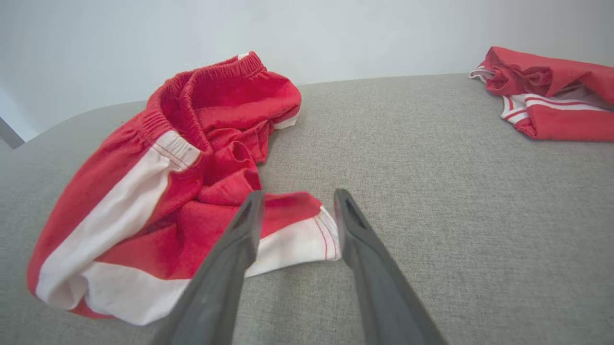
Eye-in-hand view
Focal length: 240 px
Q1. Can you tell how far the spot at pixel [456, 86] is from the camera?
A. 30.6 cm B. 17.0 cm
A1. A

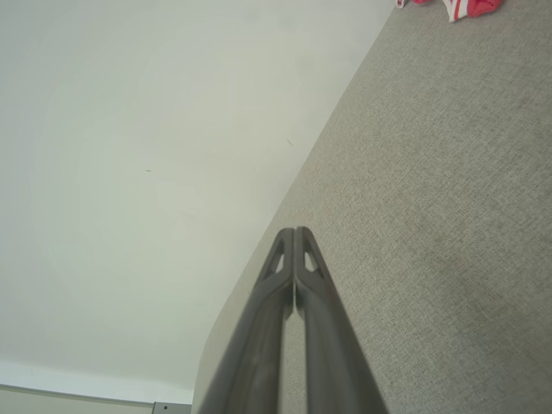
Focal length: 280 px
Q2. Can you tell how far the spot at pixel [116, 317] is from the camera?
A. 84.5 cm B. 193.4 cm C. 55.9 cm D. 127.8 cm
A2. A

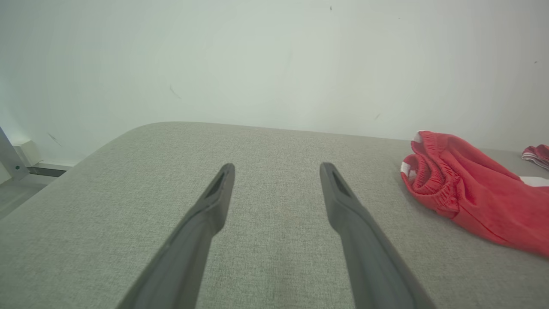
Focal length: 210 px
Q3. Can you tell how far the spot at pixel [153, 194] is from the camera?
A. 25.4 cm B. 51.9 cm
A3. A

